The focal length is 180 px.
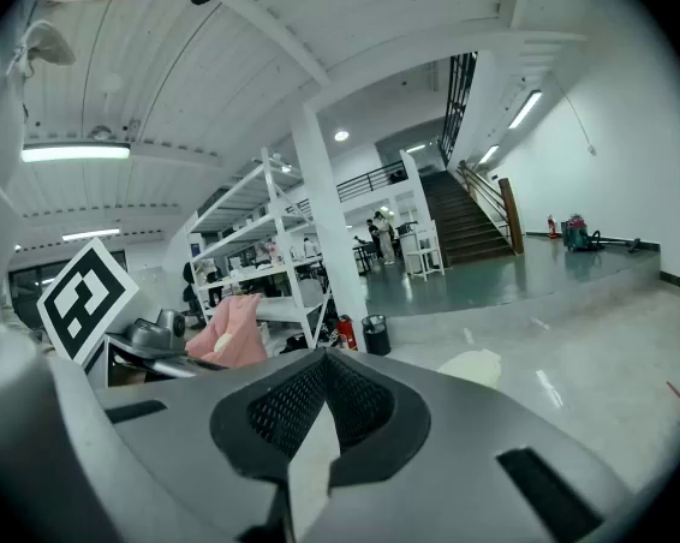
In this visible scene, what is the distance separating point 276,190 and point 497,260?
3320mm

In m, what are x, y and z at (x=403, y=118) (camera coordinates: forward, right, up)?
(5.410, 2.473, 5.743)

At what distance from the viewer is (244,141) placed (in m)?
1.927

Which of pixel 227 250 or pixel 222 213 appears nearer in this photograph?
pixel 222 213

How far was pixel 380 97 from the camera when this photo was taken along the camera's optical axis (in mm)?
4403

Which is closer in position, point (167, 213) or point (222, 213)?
point (222, 213)

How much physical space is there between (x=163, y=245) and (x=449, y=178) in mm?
9161

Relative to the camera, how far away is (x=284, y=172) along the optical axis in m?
1.414

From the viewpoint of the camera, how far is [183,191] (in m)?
2.423

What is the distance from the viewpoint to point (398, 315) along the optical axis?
67.72 inches

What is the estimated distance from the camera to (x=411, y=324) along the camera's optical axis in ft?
5.356

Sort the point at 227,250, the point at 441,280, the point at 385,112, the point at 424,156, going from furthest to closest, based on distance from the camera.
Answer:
1. the point at 424,156
2. the point at 385,112
3. the point at 441,280
4. the point at 227,250

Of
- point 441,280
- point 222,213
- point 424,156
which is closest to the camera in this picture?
point 222,213

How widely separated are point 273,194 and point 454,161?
6.008 metres

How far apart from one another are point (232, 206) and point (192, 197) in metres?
2.083

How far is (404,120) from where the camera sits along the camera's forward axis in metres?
5.529

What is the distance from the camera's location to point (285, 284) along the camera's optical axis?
3.985 metres

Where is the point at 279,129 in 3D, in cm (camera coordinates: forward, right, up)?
(182.7, -74.4, 178.3)

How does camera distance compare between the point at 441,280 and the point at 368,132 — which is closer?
the point at 441,280

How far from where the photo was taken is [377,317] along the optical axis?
5.638 ft

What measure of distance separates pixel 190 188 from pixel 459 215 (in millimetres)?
5669

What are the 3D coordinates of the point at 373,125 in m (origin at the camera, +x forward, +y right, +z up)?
(5.762, 1.344, 5.590)

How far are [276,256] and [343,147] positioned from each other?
24.751 ft
